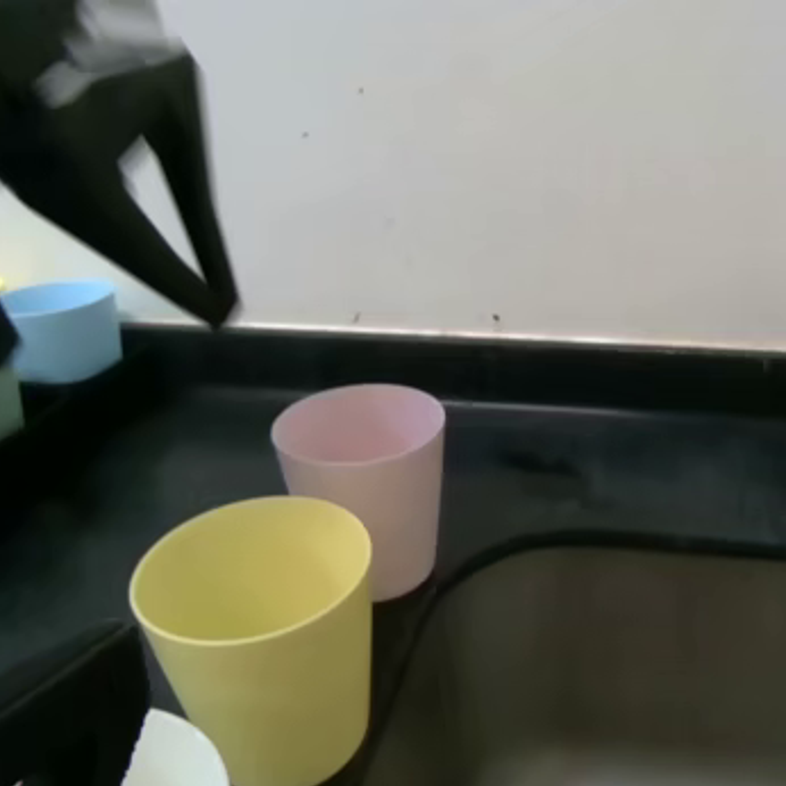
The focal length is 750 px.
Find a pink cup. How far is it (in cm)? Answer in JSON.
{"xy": [360, 491], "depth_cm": 30.8}
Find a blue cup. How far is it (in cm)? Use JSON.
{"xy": [69, 325], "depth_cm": 47.7}
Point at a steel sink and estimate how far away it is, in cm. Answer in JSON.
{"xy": [693, 659], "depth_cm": 34.5}
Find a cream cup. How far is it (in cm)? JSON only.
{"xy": [191, 782], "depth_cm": 16.9}
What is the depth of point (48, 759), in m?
0.08
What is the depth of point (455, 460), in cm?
47.1
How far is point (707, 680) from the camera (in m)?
0.34
